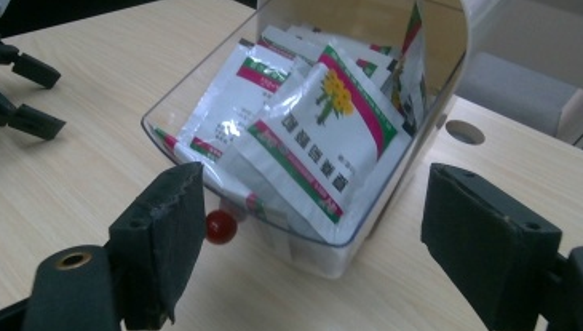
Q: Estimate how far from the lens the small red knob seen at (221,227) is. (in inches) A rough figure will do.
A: Maybe 6 in.
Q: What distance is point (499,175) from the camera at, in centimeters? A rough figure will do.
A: Around 39 cm.
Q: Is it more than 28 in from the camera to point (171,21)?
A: no
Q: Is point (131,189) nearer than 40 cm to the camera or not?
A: yes
